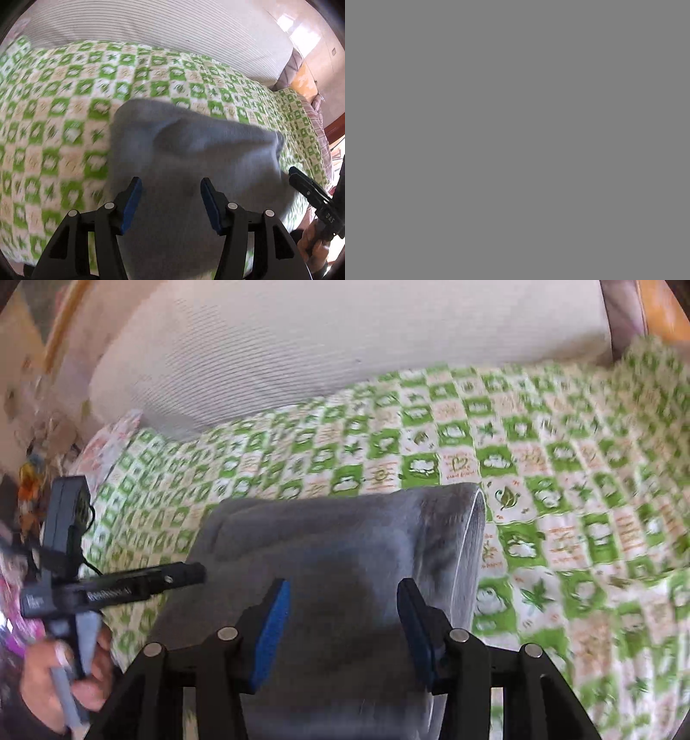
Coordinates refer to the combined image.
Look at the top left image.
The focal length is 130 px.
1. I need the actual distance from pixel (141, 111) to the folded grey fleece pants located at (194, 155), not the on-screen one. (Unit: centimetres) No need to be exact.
8
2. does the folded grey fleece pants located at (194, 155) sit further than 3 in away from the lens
yes
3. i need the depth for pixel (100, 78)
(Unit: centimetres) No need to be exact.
21
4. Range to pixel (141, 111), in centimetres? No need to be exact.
16
